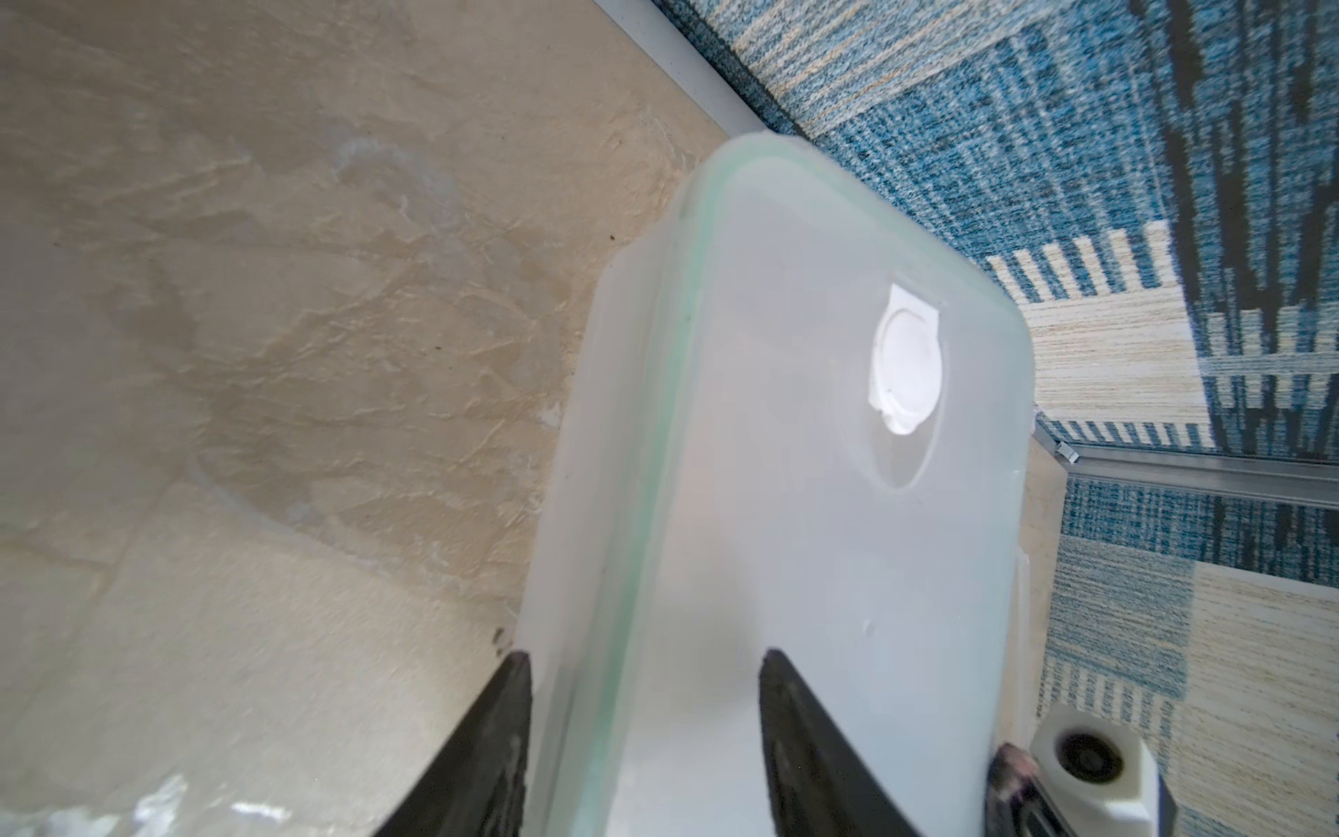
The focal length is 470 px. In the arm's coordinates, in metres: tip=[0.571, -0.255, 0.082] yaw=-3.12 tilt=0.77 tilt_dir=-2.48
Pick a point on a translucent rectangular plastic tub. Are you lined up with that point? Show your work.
Translucent rectangular plastic tub: at (783, 501)
Going straight down, the gripper lands at: (633, 659)
Gap right in the image ≈ 0.040 m
Gap up in the image ≈ 0.027 m
Image right, in the arm's axes = (cos(yaw), sin(yaw)) = (cos(-3.12), sin(-3.12)) = (-1.000, -0.022)
Image up, in the arm's axes = (-sin(yaw), cos(yaw)) = (0.022, -1.000)
Move = gap right × image right + gap up × image up = 0.040 × (-1.000, -0.022) + 0.027 × (0.022, -1.000) = (-0.039, -0.028) m
Goal = tip + move = (0.571, -0.255) + (-0.039, -0.028) = (0.532, -0.283) m
Distance to move = √((-0.039)² + (-0.028)²) = 0.048 m
Lined up (within 0.02 m)? 0.048 ≥ 0.02, so no
